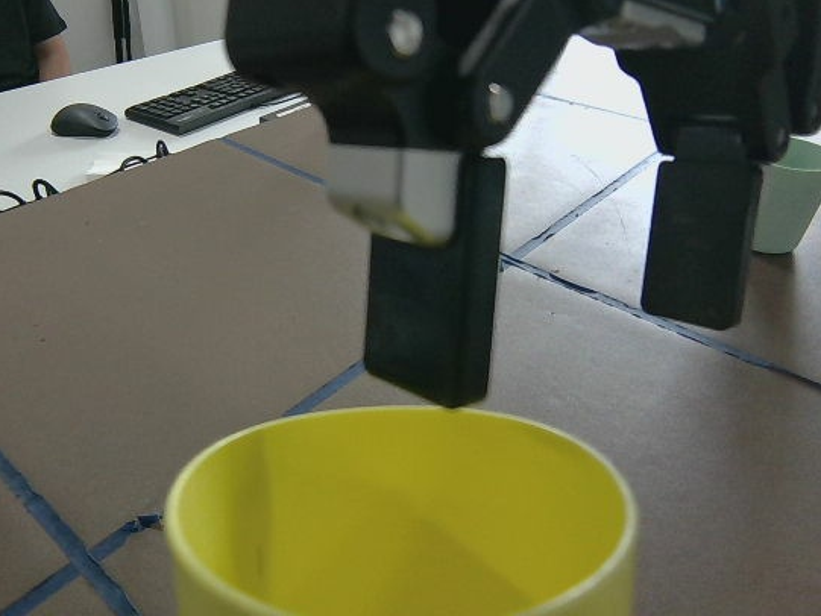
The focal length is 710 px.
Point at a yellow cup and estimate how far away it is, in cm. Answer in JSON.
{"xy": [395, 510], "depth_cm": 14.9}
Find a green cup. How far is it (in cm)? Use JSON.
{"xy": [789, 202], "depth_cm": 56.5}
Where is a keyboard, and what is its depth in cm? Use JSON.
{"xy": [190, 108], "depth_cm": 116.0}
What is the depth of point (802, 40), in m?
0.169
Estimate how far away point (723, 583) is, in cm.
33.9
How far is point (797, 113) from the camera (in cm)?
17.6
